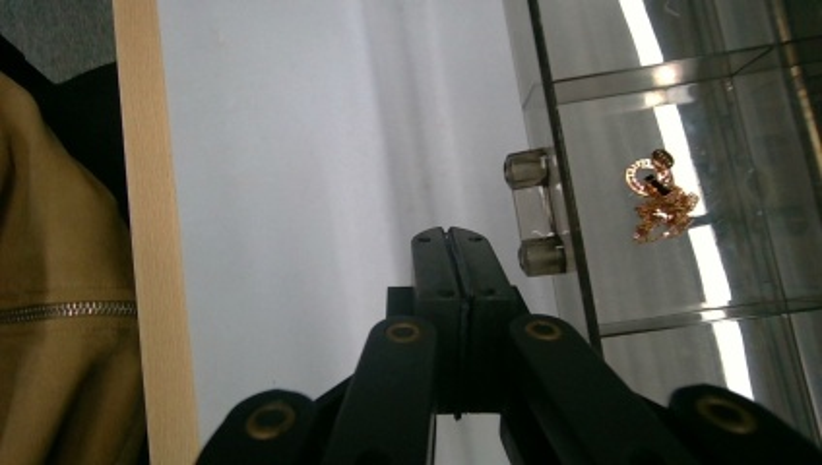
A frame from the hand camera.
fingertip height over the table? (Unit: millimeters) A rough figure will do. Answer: ~82 mm.
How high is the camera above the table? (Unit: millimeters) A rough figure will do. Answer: ~195 mm.
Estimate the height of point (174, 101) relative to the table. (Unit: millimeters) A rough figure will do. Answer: ~0 mm.
